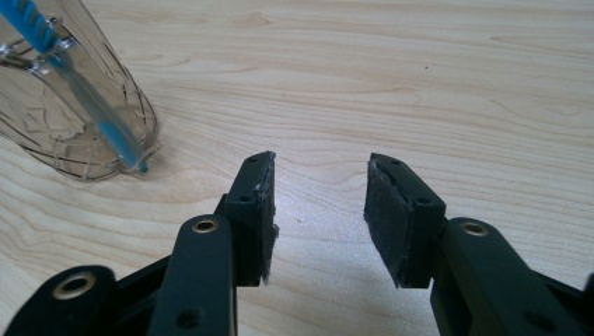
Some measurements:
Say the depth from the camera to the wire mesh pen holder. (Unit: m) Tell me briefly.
I'd estimate 0.131 metres.
